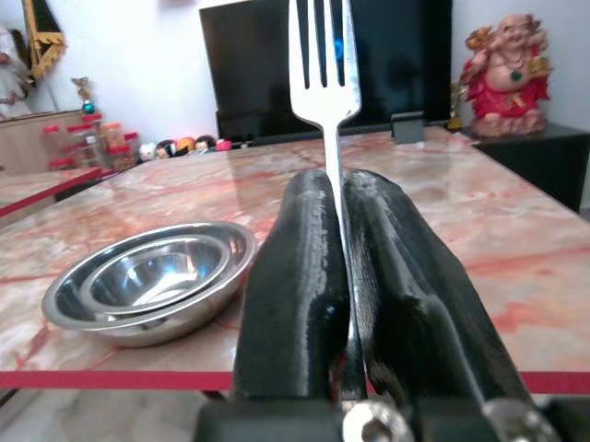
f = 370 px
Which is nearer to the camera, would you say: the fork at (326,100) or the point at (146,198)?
the fork at (326,100)
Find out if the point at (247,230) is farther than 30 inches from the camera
no
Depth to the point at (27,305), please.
0.390 meters
